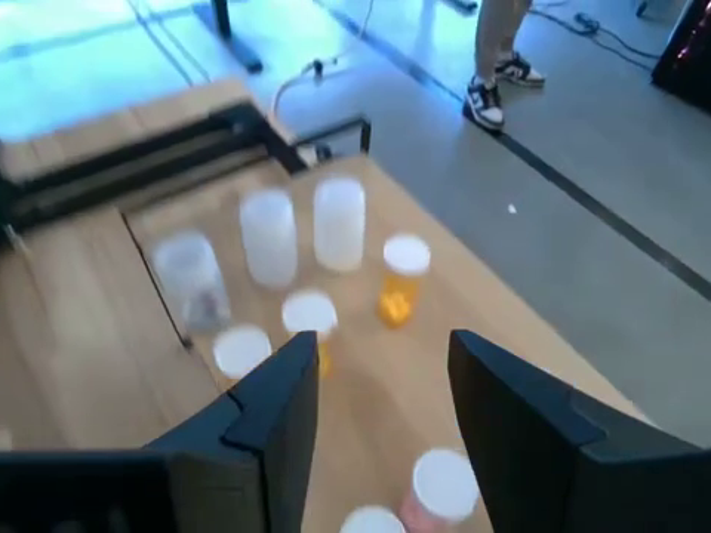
Need depth of the point at (575, 160) from the camera. [inches] A rough figure will do. 79 in.
Range to the point at (372, 304), in inches? A rough figure will do. 12 in.
Give an estimate of the distance between the point at (649, 287) and the point at (372, 304). [inches] A rough figure will do. 64 in.
Depth to the point at (541, 187), please. [inches] A rough figure will do. 74 in.
Depth estimate for the point at (649, 287), please. [inches] A rough figure will do. 64 in.
How much more remote from the camera is the point at (119, 292) than the point at (399, 210), in inches? A rough figure will do. 5 in.
Please give distance of the point at (399, 210) from the point at (119, 292). [inches] A rough figure will do. 12 in.
